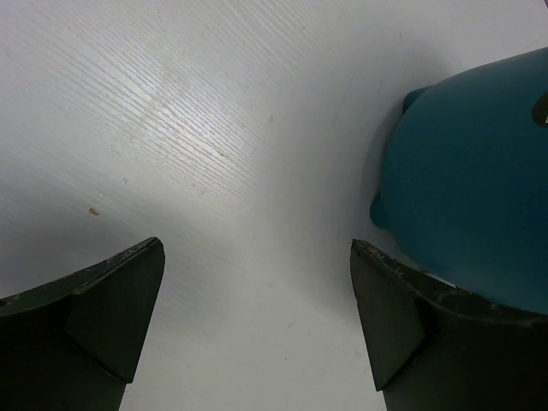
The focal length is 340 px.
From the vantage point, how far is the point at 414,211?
27.7 centimetres

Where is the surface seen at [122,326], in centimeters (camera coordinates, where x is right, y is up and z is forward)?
(-4.8, -3.9, 11.0)

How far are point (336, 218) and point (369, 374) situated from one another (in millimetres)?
193

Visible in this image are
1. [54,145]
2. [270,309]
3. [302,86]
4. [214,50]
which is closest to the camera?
[54,145]

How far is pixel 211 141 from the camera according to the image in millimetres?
260

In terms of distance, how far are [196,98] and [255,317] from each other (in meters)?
0.191

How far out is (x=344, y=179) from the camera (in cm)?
32.1

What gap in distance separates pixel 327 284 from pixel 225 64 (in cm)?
22.0

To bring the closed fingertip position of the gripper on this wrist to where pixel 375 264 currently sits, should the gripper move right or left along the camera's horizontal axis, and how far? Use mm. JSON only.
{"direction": "right", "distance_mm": 42}

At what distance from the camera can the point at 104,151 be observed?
0.751 feet

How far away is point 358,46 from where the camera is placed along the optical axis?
30.5 centimetres

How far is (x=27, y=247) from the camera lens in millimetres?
217

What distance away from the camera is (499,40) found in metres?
0.389

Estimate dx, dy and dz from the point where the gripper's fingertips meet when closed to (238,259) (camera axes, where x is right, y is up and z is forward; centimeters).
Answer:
(-1.9, -2.6, 13.6)

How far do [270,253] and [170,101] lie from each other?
0.485ft

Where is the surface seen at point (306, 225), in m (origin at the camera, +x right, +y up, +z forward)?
(0.035, -0.015, 0.310)

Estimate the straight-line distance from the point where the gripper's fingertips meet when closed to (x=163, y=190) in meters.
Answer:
0.127

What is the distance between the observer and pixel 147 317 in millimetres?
130

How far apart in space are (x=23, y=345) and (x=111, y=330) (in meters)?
0.037

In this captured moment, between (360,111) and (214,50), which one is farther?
(360,111)

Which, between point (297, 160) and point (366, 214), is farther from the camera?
point (366, 214)

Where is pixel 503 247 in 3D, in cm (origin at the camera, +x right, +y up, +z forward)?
(15.0, -2.5, 21.0)

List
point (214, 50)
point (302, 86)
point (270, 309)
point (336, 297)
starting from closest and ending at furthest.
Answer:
1. point (214, 50)
2. point (302, 86)
3. point (270, 309)
4. point (336, 297)

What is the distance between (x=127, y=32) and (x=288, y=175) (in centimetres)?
16.1

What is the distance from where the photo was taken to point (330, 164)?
312 millimetres

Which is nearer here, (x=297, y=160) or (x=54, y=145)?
(x=54, y=145)

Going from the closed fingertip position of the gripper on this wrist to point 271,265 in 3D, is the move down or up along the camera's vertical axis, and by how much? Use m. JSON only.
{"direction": "down", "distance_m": 0.033}
